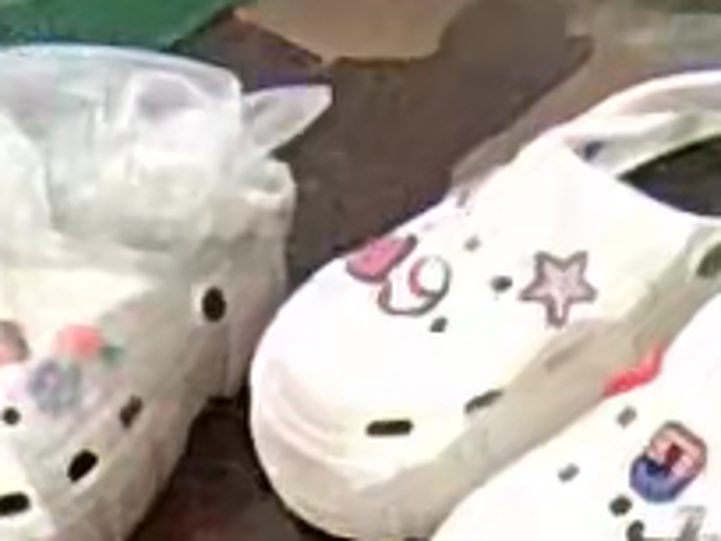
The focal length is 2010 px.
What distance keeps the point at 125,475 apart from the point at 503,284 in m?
0.216

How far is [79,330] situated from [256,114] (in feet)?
0.432

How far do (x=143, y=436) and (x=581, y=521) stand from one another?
0.259 m

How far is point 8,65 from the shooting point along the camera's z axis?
917 millimetres

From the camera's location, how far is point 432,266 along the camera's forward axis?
2.404ft

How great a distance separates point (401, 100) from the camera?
1081 mm

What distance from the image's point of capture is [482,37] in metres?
1.132

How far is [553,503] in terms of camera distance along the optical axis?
2.176ft

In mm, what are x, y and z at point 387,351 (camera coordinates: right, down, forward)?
(9, 29, 718)

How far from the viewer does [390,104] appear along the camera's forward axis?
1.077 metres

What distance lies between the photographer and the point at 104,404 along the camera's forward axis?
85.0 cm

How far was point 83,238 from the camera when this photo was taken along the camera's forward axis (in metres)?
0.863

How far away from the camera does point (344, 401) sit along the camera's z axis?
715 millimetres

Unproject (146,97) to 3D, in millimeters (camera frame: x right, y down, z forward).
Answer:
(-96, -78, 908)

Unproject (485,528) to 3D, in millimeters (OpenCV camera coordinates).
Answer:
(40, 84, 665)

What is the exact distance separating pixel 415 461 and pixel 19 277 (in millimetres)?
220
